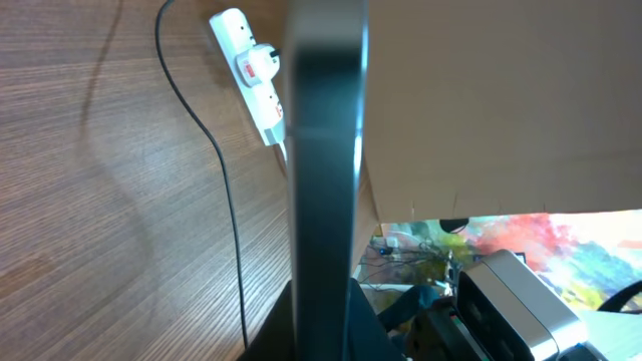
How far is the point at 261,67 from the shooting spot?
0.45 m

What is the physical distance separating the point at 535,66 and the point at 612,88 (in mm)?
150

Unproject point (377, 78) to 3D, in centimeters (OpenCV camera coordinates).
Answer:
(14.2, -26.2, 82.9)

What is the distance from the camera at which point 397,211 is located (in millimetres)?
979

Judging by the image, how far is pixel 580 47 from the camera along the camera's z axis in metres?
0.65

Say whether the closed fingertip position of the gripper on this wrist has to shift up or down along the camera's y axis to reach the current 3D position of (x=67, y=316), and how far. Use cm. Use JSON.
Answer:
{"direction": "down", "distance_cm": 8.1}

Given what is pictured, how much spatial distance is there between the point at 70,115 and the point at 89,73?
0.05m

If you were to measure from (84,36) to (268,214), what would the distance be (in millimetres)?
326

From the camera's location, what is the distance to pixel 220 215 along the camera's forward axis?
1.435ft

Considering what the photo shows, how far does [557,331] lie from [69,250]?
345mm

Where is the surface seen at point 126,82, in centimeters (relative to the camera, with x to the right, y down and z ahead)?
(-20.5, -10.4, 33.9)

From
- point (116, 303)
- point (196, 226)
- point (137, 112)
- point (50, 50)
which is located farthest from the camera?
point (196, 226)

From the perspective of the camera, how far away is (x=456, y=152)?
0.83 metres

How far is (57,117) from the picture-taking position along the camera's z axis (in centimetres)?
28.1

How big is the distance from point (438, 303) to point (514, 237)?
2436 mm

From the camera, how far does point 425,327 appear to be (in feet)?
0.60

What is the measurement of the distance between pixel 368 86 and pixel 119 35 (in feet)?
2.02

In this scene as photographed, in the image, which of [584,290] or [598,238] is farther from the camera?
[584,290]

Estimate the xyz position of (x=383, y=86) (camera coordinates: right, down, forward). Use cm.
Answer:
(15.8, -24.3, 83.2)

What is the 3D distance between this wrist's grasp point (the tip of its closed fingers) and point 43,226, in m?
0.28

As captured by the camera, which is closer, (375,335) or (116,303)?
(375,335)

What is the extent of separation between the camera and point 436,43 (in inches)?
29.21

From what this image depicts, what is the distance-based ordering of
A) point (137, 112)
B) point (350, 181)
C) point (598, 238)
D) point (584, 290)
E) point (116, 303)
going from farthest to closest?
1. point (584, 290)
2. point (598, 238)
3. point (137, 112)
4. point (116, 303)
5. point (350, 181)

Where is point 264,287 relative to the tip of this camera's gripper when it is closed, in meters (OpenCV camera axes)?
(-0.088, 0.131, 0.409)

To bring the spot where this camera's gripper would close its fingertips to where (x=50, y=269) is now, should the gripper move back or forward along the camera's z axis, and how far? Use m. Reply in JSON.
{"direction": "forward", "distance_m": 0.171}

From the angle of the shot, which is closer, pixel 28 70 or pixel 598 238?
pixel 28 70

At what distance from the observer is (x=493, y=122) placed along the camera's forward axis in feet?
2.51
